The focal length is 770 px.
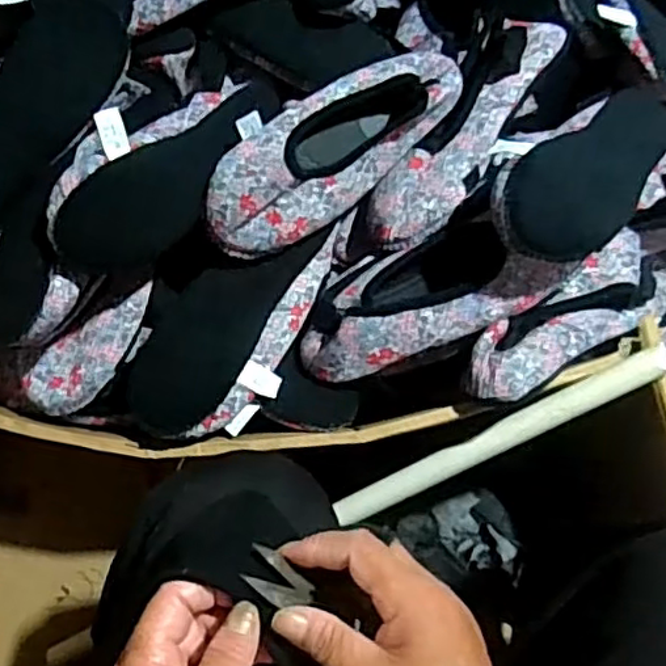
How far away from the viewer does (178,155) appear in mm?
614

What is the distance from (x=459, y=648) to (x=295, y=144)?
1.380 ft

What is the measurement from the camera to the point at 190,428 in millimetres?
614

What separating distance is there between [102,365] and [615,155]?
462mm

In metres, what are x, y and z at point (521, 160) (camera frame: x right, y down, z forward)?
(0.145, -0.135, 0.614)

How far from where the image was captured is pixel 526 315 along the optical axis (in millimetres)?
652

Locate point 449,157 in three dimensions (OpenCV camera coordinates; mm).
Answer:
(100, -154, 681)

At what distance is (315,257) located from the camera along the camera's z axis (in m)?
0.675

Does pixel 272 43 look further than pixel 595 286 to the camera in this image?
Yes

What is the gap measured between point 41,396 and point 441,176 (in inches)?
15.50

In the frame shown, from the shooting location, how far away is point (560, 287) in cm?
65.9

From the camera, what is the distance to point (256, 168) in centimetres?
62.7

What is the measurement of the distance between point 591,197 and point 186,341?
0.344m

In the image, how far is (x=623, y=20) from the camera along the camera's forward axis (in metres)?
0.776

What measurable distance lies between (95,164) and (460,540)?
1.702ft

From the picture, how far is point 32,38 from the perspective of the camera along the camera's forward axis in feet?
2.045

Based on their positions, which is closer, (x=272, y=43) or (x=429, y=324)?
(x=429, y=324)

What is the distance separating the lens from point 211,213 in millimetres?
628

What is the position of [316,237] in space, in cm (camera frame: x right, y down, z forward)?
(-1.6, -8.4, 67.4)

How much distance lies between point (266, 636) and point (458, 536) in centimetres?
45.4
